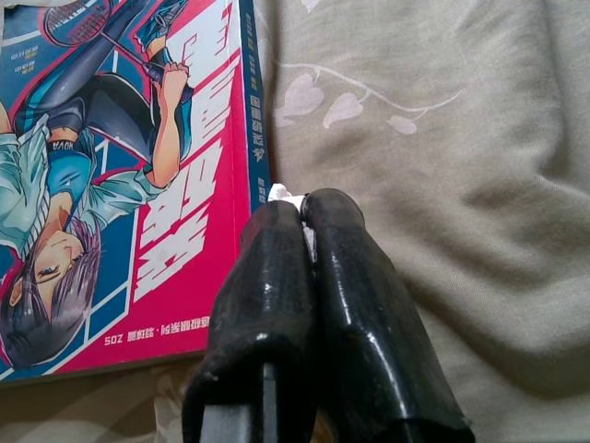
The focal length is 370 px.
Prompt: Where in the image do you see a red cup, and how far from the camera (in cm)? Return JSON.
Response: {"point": null, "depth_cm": null}

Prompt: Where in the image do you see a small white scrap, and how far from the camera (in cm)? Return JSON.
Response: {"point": [287, 195], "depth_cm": 12}

